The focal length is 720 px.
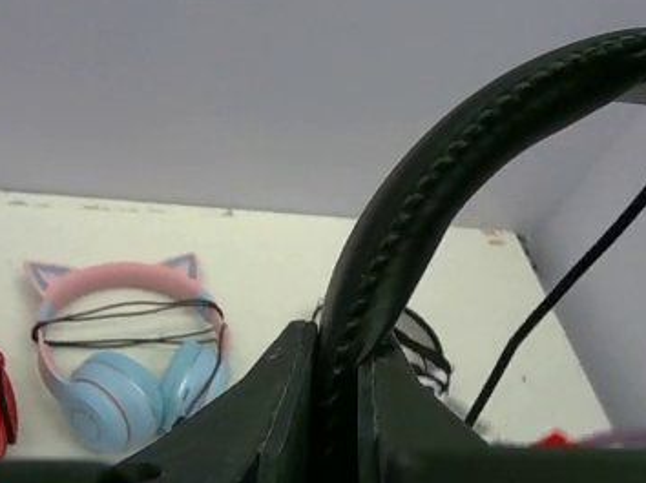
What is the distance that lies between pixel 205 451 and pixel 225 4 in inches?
25.16

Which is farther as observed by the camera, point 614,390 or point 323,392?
point 614,390

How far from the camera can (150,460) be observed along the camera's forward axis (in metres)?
0.08

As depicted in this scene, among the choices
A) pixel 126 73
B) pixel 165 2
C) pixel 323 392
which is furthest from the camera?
pixel 126 73

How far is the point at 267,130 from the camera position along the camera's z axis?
0.80m

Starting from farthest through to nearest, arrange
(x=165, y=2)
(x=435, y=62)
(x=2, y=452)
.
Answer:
1. (x=435, y=62)
2. (x=165, y=2)
3. (x=2, y=452)

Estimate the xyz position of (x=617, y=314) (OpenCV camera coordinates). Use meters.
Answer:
(0.395, 0.098, 0.929)

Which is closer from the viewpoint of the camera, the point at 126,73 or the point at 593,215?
the point at 126,73

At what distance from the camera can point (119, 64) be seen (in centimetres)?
69.2

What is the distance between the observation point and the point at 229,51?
708mm

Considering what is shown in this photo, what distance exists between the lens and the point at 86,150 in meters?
0.76

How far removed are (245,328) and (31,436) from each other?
0.778ft

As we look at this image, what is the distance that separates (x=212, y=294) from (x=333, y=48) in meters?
0.29

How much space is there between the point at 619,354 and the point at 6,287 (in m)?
0.74

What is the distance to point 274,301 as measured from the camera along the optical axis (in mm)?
807

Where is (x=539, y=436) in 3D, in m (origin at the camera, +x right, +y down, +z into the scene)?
(0.254, 0.229, 0.815)

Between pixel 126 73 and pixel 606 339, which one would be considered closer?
pixel 126 73

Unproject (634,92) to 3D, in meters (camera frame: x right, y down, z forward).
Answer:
(0.061, -0.029, 0.137)

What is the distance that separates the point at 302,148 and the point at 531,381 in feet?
1.32

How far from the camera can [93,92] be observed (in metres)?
0.71

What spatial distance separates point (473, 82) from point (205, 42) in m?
0.31

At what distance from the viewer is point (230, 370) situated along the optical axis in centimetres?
72.6

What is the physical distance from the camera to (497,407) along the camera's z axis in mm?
820
